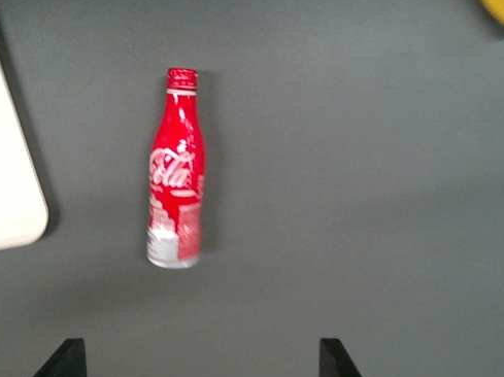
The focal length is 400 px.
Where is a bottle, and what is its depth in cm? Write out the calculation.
Pixel: (178, 146)
Opposite edges: (174, 268), (179, 68)
Size in pixels = √((179 − 174)² + (268 − 68)²) = 200 px
Physical size ≈ 18.6 cm
Distance from the camera = focal length × physical size / size in pixels = 400 × 18.6 / 200 = 37.2 cm
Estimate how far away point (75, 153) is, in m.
0.401
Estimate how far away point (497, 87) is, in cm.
39.6
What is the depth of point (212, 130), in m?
0.399
